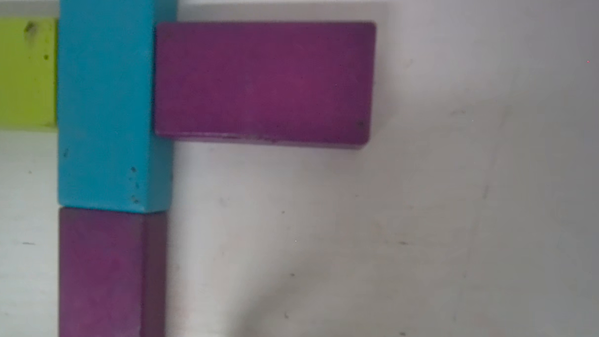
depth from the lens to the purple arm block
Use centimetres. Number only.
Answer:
8.7
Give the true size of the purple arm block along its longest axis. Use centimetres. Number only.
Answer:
5.9
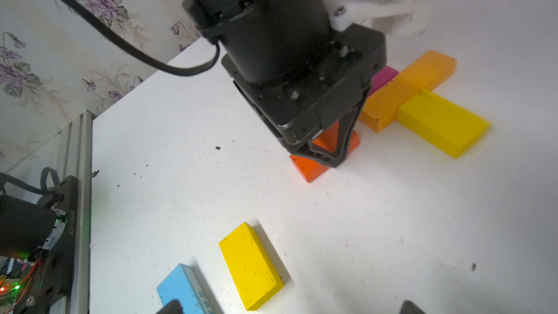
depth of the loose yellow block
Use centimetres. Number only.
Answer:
17.1
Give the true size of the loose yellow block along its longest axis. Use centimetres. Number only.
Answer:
6.0
